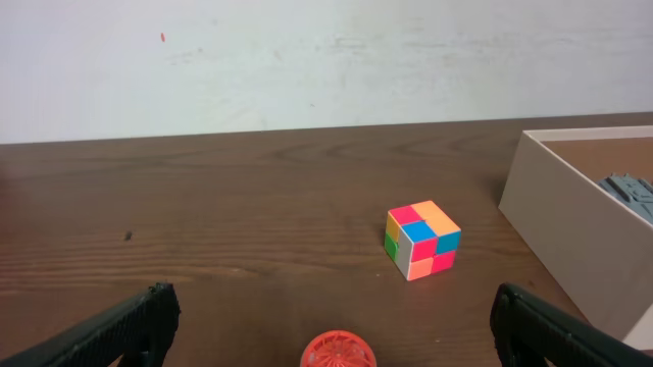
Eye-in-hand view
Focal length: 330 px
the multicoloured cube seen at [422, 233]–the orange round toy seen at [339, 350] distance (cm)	12.1
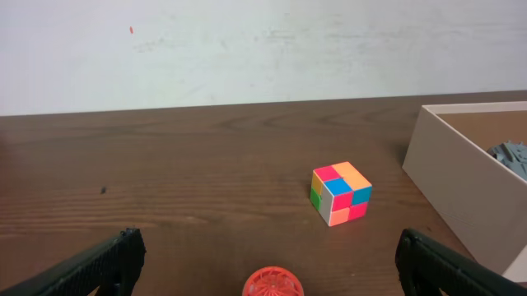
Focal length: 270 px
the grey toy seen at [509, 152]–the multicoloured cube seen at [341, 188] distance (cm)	20.6
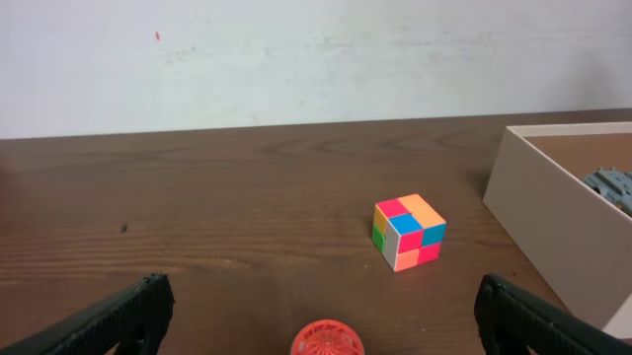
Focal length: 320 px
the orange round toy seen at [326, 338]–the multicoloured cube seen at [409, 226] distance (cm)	12.2
